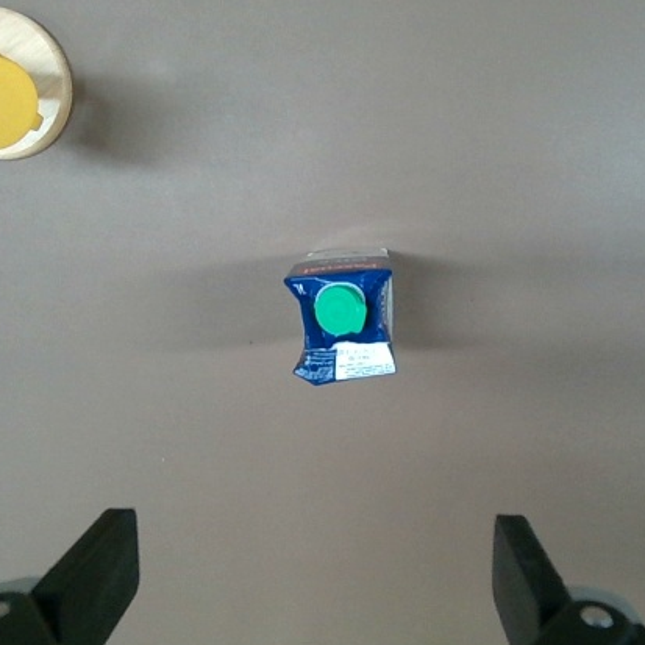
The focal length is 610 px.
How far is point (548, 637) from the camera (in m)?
0.101
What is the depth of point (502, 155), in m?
0.560
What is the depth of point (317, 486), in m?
0.626
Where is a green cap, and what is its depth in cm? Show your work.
Position in the image: (341, 305)
Edge pixels: (314, 309), (366, 309)
Apparent span = 366 − 314 = 52 px
Real span ≈ 3.3 cm
Distance = focal length × real span ÷ apparent span = 610 × 3.3 ÷ 52 = 38.7 cm
